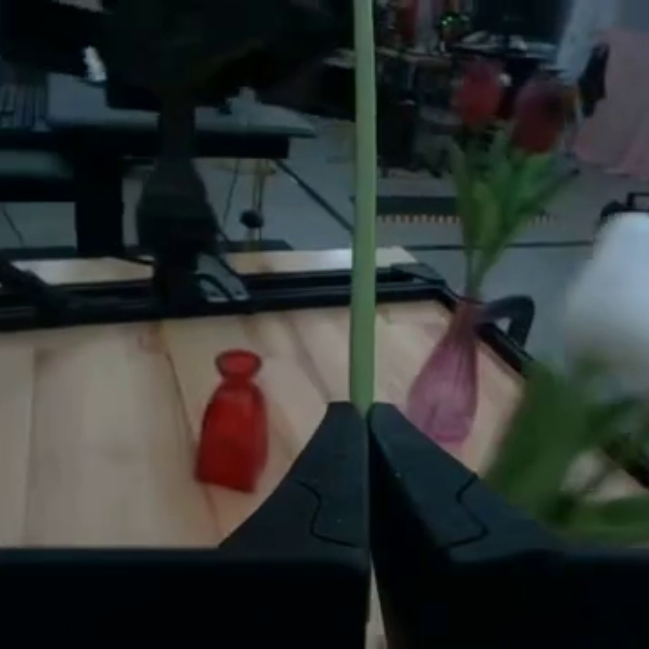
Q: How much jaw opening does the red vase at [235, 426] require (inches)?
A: 2.0
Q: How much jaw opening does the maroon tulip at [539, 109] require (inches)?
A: 1.3
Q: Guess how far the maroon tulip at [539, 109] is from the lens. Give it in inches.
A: 15.0
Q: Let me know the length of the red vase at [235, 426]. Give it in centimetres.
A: 11.2
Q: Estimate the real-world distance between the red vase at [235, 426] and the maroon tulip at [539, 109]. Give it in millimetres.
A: 312
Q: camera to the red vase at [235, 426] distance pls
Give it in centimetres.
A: 45.7
